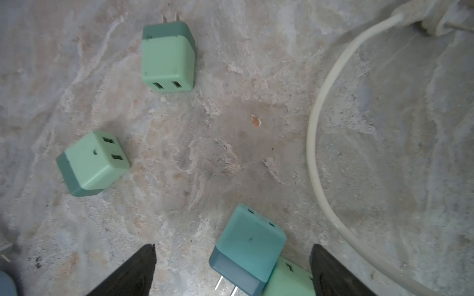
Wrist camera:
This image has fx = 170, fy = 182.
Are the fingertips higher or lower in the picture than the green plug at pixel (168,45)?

The fingertips are lower in the picture.

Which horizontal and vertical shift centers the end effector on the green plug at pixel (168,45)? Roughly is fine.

5 cm left and 10 cm up in the gripper's frame.

